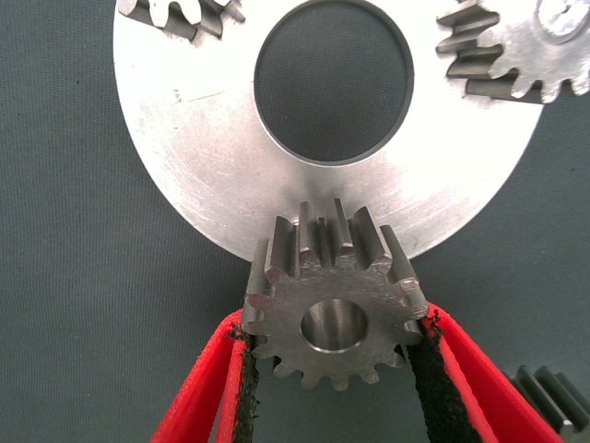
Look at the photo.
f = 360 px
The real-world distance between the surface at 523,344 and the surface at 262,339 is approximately 13.7 cm.
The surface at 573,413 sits 14.4 cm from the camera.
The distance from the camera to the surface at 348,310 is 8.6 cm.
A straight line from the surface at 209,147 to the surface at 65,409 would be 15.1 cm long.
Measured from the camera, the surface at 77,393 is 16.5 cm away.
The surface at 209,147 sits 11.6 cm from the camera.
